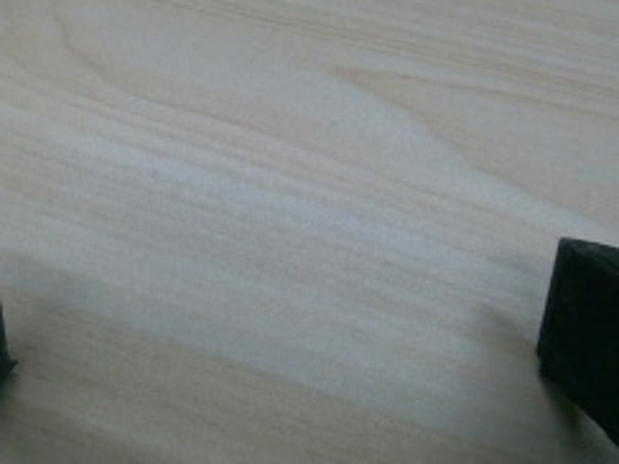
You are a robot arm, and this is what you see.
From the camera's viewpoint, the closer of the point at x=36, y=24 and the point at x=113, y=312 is the point at x=113, y=312.
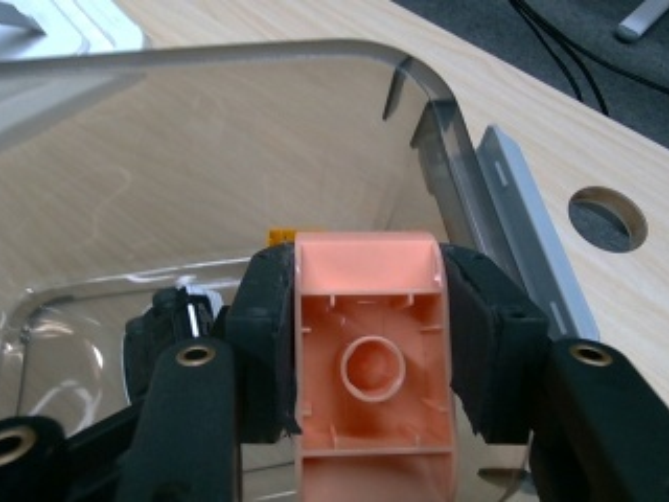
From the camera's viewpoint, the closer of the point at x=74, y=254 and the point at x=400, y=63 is the point at x=400, y=63.
